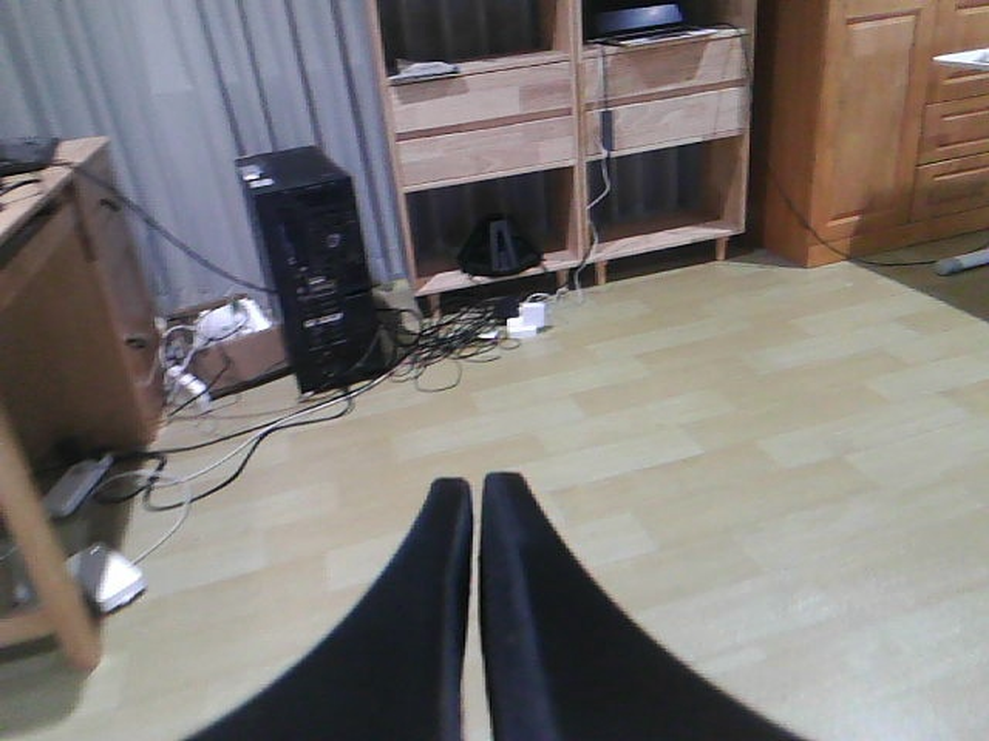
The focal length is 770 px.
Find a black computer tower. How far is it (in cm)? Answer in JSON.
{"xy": [311, 263], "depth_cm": 199.8}
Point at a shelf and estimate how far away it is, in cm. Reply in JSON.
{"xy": [555, 139], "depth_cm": 235.4}
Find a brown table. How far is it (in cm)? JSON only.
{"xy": [62, 311], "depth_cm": 181.6}
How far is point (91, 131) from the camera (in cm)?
241.1
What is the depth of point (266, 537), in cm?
159.8
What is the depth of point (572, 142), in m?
2.372
